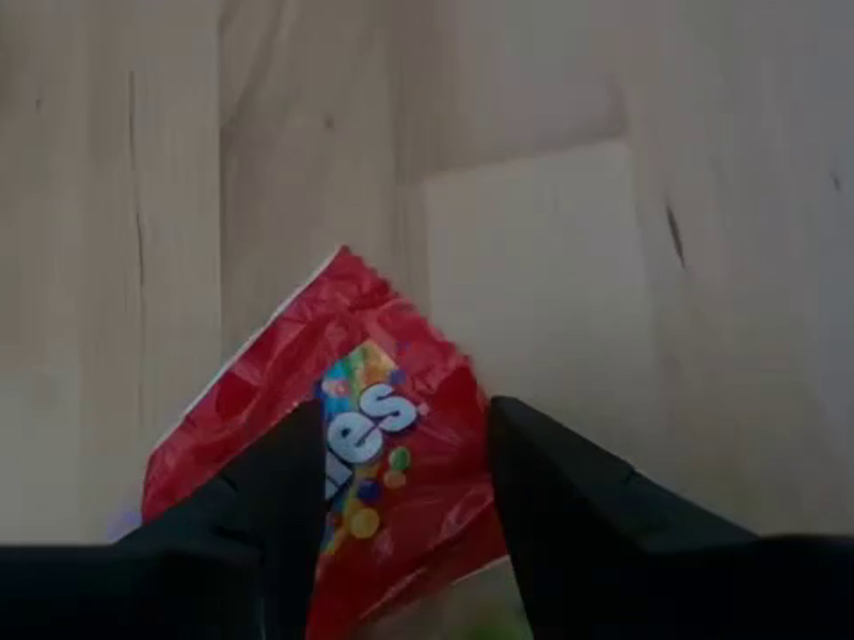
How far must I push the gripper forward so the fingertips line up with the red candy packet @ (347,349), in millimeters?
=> Close to 9 mm.
